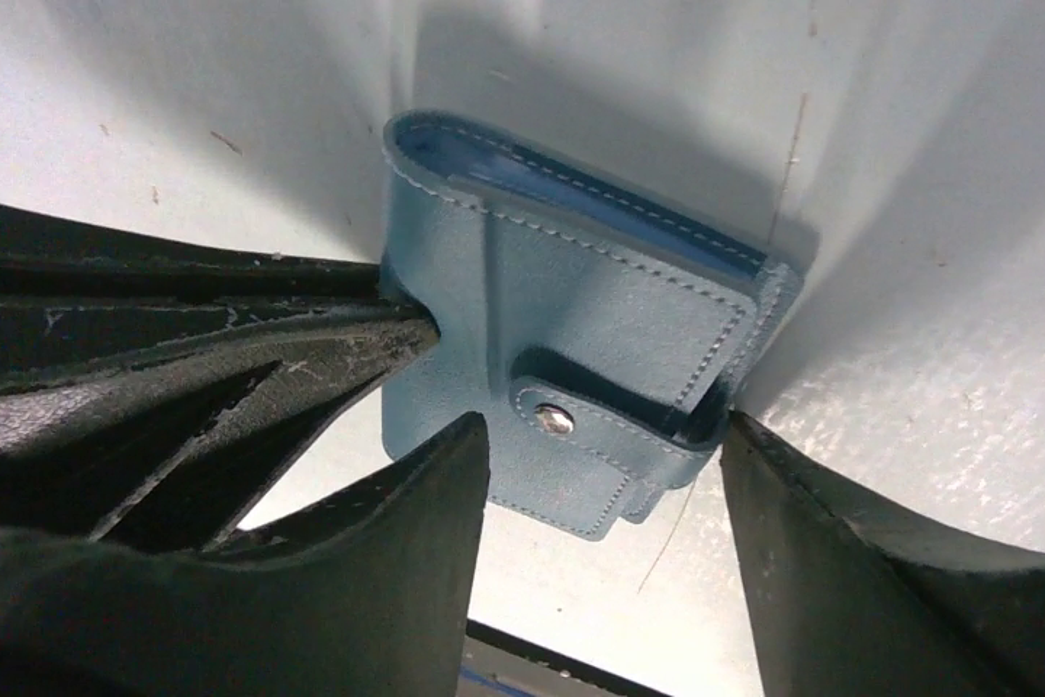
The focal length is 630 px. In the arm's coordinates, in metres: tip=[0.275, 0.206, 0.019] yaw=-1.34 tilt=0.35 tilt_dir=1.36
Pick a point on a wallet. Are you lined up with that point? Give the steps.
Wallet: at (608, 311)
Going straight down, the gripper lands at: (605, 423)
Gap right in the picture ≈ 0.004 m
Gap up in the picture ≈ 0.042 m
Picture right, in the arm's axes = (cos(yaw), sin(yaw)) = (cos(-1.34), sin(-1.34)) = (0.229, -0.973)
Picture up, in the arm's axes = (-sin(yaw), cos(yaw)) = (0.973, 0.229)
Move = gap right × picture right + gap up × picture up = 0.004 × (0.229, -0.973) + 0.042 × (0.973, 0.229) = (0.042, 0.006) m
Goal = tip + move = (0.275, 0.206) + (0.042, 0.006) = (0.317, 0.212) m
Length of the move = √(0.042² + 0.006²) = 0.042 m
Lined up (within 0.02 m)? 0.042 ≥ 0.02, so no
